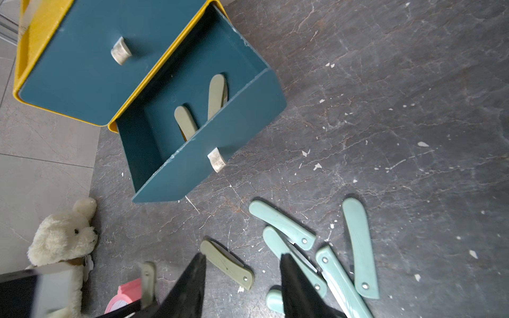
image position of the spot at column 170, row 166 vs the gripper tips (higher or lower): higher
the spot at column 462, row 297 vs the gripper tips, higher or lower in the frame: lower
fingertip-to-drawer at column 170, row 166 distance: 11 cm
